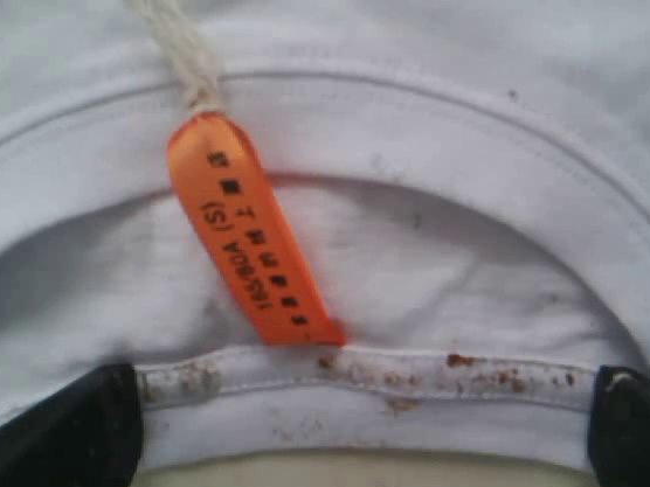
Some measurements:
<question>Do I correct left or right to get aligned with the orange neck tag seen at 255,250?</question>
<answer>left</answer>
